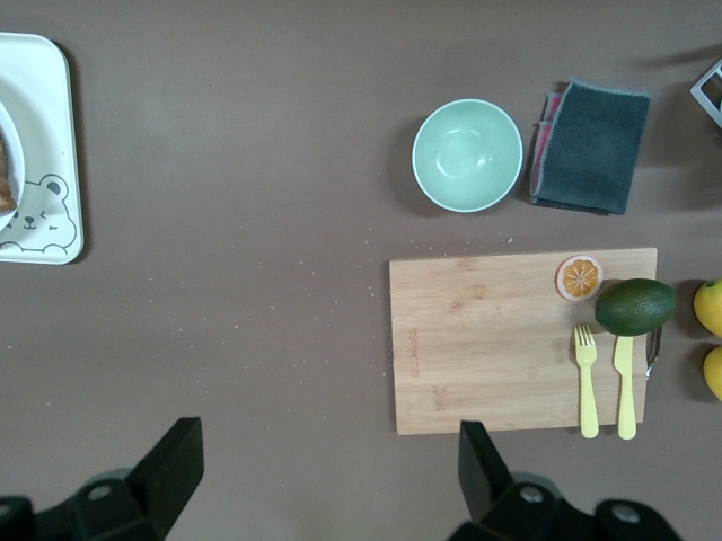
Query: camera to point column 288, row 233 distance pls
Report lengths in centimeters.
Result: 54.5 centimeters
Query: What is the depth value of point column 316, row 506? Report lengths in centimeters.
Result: 62.4 centimeters
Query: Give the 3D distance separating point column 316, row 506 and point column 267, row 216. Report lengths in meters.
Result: 0.417 meters
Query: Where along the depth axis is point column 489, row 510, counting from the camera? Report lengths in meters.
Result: 0.104 meters
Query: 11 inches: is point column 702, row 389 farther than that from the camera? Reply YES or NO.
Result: YES
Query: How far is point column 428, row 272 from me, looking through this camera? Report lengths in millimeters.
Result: 538 millimeters
